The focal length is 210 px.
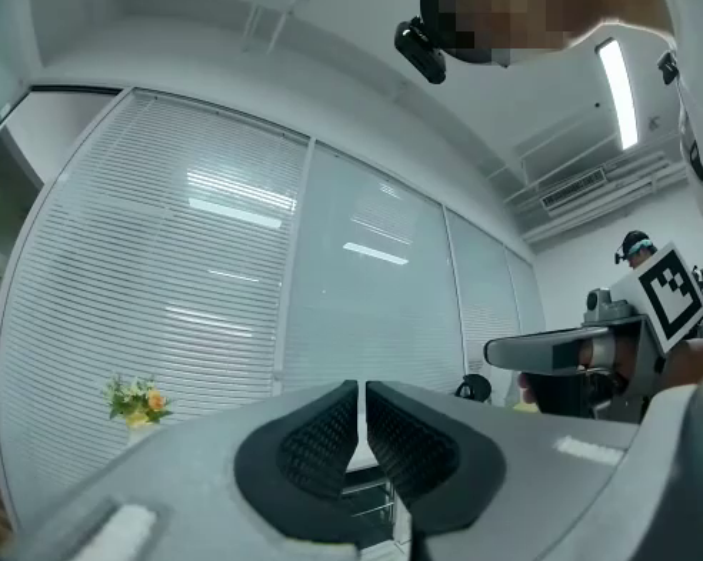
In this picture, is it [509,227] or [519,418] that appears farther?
[509,227]

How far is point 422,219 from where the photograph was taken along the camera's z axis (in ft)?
4.552

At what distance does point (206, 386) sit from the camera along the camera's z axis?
1.925 feet

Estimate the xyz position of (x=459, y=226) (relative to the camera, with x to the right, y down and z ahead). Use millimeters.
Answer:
(880, -445, 1620)

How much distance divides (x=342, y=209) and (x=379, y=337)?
662 mm

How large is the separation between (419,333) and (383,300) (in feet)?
0.899

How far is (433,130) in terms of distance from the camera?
2.009 m

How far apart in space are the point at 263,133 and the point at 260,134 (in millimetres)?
23

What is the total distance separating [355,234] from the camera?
41.82 inches

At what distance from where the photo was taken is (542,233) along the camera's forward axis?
7.450 ft

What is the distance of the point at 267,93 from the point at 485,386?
2175 mm

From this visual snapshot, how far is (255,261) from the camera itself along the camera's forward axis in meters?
0.789

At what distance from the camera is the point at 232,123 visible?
891 mm

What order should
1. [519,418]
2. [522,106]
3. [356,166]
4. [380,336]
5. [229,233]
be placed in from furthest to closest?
[522,106], [356,166], [380,336], [229,233], [519,418]

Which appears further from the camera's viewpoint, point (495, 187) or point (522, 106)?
point (495, 187)

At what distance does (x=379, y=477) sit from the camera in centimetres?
34.7

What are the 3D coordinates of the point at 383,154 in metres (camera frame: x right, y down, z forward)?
(0.224, -0.889, 1.384)

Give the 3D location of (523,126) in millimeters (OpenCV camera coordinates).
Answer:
(1815, -1639, 1607)

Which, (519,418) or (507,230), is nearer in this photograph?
(519,418)

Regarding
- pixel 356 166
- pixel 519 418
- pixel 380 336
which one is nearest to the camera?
pixel 519 418

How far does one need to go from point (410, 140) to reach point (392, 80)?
0.684m

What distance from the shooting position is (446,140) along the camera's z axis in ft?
6.864

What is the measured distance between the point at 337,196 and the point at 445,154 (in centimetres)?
159.1
